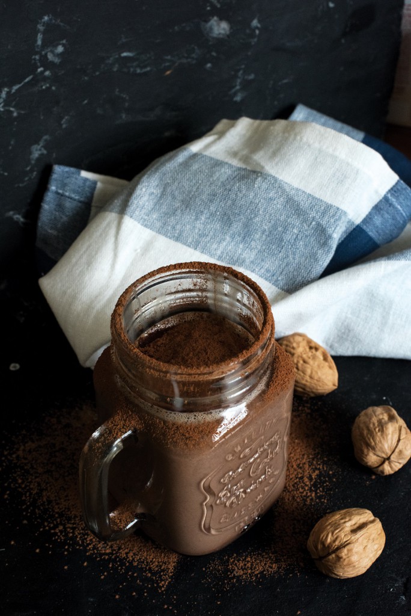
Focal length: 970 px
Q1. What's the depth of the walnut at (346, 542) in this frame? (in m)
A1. about 0.456 meters

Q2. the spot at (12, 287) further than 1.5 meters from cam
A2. no

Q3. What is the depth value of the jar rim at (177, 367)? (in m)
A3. about 0.403 meters

